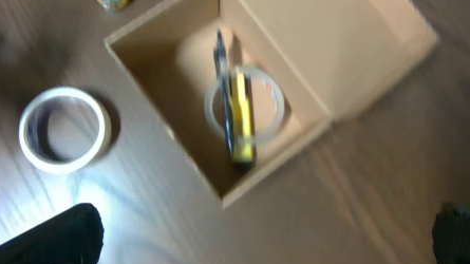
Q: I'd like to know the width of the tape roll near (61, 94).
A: 0.094 metres
